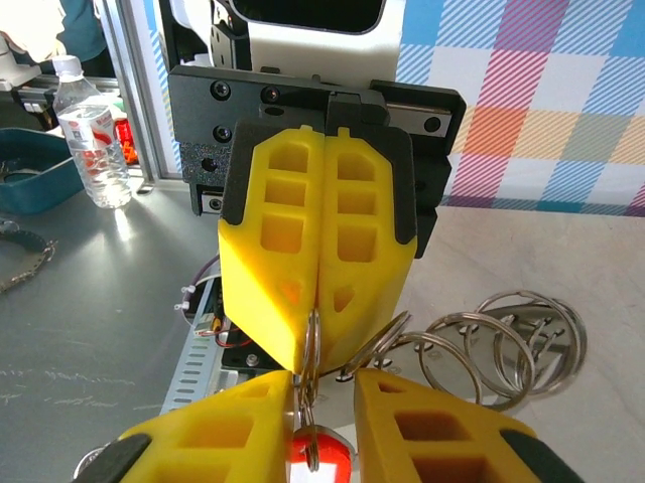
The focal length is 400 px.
Which is nearer to us in this shot, the surface at (487, 261) or the surface at (253, 226)? Answer in a sentence. In this photo, of the surface at (487, 261) and the surface at (253, 226), the one closer to the camera is the surface at (253, 226).
Which is nearer to us in this shot, the surface at (176, 126) or the surface at (32, 208)? Answer in a sentence. In this photo, of the surface at (176, 126) and the surface at (32, 208), the one closer to the camera is the surface at (176, 126).
Camera-to-surface at (107, 121) range? Answer in a sentence. Looking through the camera, the surface at (107, 121) is about 58.9 cm away.
Along the viewing direction, how far away is the surface at (436, 277)? Answer in a sentence. The surface at (436, 277) lies at roughly 56.3 cm from the camera.
What depth would a depth sensor at the camera report for the surface at (85, 148)? Answer in a sentence. From where the picture was taken, the surface at (85, 148) is about 58.5 cm away.
Distance, the surface at (107, 121) to the surface at (487, 261)? Answer in a sentence. The straight-line distance between the surface at (107, 121) and the surface at (487, 261) is 60.8 cm.
